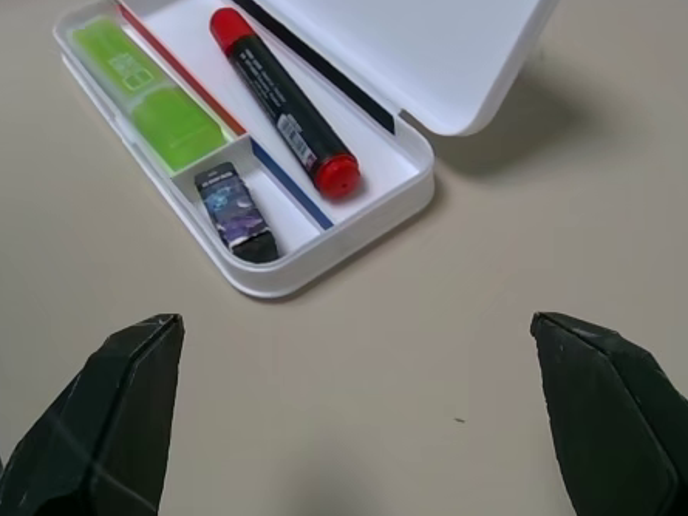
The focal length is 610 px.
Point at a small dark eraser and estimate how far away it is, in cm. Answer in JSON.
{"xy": [229, 201], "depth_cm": 21.6}
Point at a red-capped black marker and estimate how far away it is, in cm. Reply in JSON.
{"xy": [317, 147], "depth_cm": 22.3}
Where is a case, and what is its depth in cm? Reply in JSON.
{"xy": [415, 22], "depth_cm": 22.5}
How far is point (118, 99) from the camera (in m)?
0.262
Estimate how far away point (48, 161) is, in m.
0.262
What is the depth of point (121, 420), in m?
0.090
